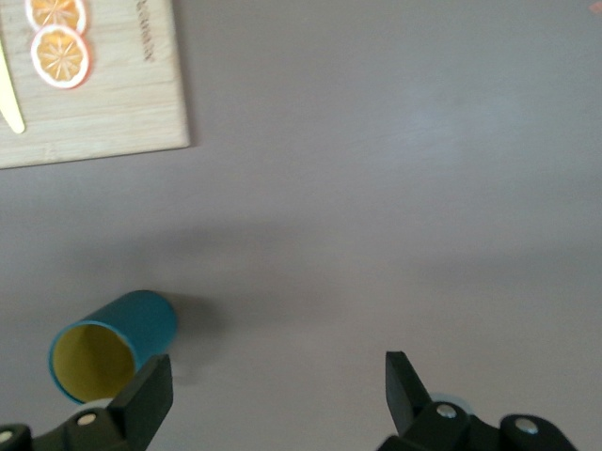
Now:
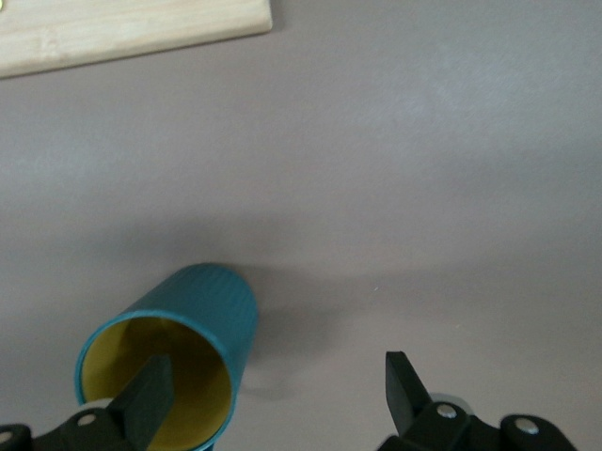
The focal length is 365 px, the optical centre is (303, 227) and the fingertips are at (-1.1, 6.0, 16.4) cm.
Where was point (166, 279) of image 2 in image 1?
[114, 300]
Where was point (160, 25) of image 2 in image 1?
[118, 144]
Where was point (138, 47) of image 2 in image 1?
[104, 154]
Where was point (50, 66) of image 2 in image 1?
[50, 162]
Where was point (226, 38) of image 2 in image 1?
[158, 150]
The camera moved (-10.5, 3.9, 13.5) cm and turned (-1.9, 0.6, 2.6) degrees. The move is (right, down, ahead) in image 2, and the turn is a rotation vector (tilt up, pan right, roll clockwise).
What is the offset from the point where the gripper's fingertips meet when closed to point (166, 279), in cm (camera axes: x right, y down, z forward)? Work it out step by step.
In image 1: (114, 300)
Lens distortion: small
With the camera's turn undone = (114, 300) rotated by (1.9, -0.6, -2.6) degrees = (114, 296)
Parallax in x = 114 - 166 = -52 px
Pixels from centre = 114 - 303 = -189 px
Depth = (focal length * move right - pixels from centre * move ahead) / parallax = (365 * (-10.5) - (-189) * 13.5) / (-52) = (-3832.5 - (-2551.5)) / (-52) = -1281 / (-52) = 24.6 cm
Right of the camera = (x - centre x) * depth / focal length = (166 - 303) * 24.6 / 365 = -9.2 cm
Down from the camera = (y - centre y) * depth / focal length = (279 - 227) * 24.6 / 365 = 3.5 cm
From the fingertips = (right, down, depth) - fingertips = (-9.2, 3.5, 24.6) - (-1.1, 6.0, 16.4) = (-8.1, -2.5, 8.2) cm
Between the fingers? no
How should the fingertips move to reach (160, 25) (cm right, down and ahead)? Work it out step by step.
In image 1: (118, 144)
Lens distortion: small
With the camera's turn undone = (118, 144) rotated by (1.9, -0.6, -2.6) degrees = (108, 139)
Parallax in y = 139 - 25 = 114 px
Pixels from centre = 139 - 227 = -88 px
Depth = (focal length * move down - pixels from centre * move ahead) / parallax = (365 * 3.9 - (-88) * 13.5) / 114 = (1423.5 - (-1188)) / 114 = 2611.5 / 114 = 22.9 cm
Right of the camera ≈ -9.1 cm
Down from the camera ≈ -12.8 cm
From the fingertips = (right, down, depth) - fingertips = (-9.1, -12.8, 22.9) - (-1.1, 6.0, 16.4) = (-8.0, -18.8, 6.5) cm
Between the fingers? no
